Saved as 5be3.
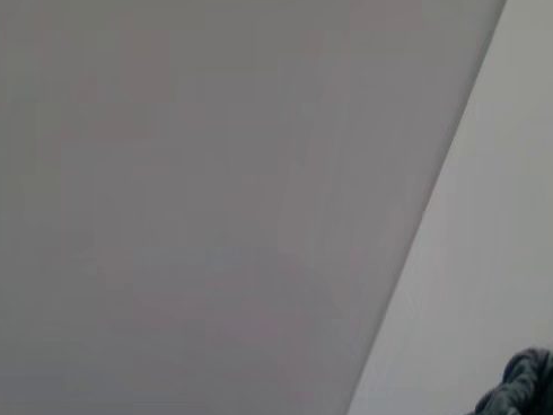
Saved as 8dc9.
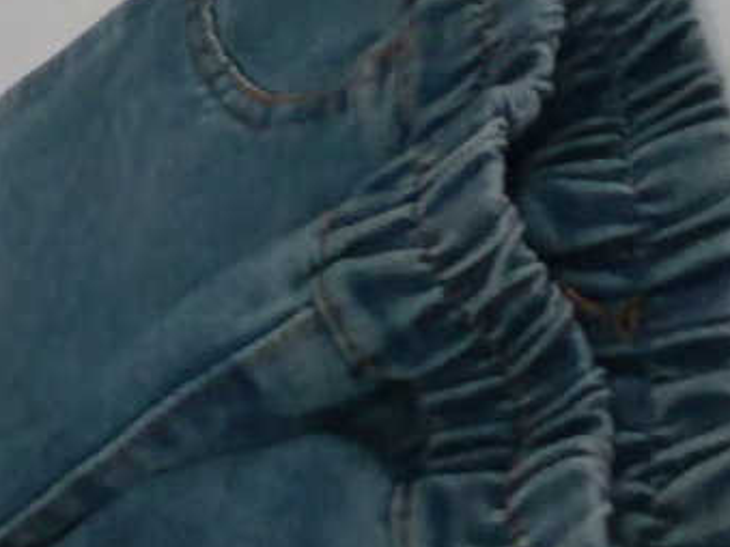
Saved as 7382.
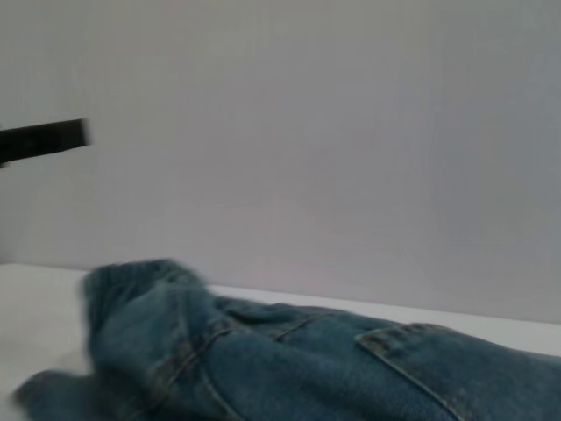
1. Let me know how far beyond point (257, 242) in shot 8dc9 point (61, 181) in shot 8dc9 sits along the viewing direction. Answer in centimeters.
7.5
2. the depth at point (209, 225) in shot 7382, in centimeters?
56.2
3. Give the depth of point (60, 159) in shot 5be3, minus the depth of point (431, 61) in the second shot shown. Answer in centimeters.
5.0
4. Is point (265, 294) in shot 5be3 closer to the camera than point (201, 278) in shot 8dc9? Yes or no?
no
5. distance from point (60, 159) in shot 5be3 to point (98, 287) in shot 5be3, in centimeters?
6.9
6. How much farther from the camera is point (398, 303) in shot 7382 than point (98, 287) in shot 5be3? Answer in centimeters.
11.0
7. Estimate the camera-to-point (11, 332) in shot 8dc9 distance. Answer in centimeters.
37.5
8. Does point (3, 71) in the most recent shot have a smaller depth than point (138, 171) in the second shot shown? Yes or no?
no
